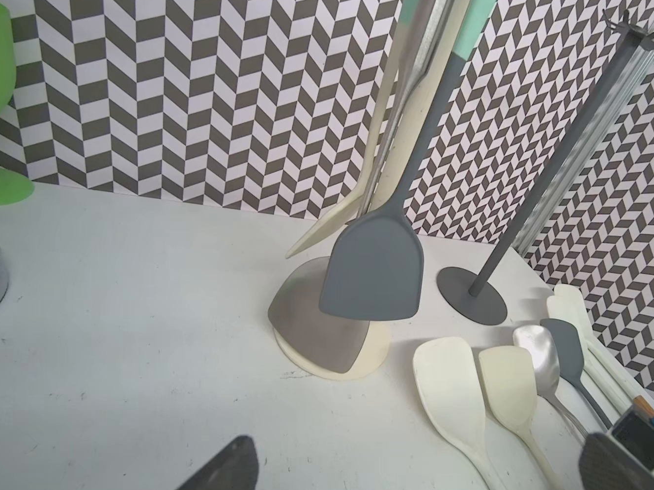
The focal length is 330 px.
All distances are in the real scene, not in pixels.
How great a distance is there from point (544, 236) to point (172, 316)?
2.739ft

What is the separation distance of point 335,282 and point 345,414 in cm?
13.2

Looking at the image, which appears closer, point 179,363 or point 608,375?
point 179,363

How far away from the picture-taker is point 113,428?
0.287 m

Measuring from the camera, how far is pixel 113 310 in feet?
1.209

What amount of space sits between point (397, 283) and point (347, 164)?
309mm

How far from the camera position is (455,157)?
61.1 cm

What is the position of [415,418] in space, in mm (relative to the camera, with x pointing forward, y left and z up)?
(342, -98, -177)

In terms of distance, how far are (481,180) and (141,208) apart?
0.597m

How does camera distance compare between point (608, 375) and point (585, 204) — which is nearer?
point (608, 375)

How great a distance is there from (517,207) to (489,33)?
1.274 ft

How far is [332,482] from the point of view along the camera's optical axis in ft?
0.921

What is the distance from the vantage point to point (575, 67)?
1.807ft

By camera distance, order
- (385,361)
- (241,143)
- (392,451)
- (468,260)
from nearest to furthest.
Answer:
(392,451) → (385,361) → (241,143) → (468,260)

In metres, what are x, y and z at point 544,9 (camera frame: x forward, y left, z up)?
(0.483, -0.356, 0.365)

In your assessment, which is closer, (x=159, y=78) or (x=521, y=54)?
(x=159, y=78)

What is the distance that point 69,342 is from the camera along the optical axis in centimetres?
33.4

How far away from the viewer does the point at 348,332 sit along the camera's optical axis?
34.5 centimetres

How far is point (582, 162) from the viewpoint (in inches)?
26.54

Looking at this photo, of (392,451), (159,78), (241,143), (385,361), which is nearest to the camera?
(392,451)

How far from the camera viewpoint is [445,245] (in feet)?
2.206

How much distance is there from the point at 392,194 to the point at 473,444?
0.262m

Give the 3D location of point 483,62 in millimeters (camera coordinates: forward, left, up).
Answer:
(515, -264, 289)
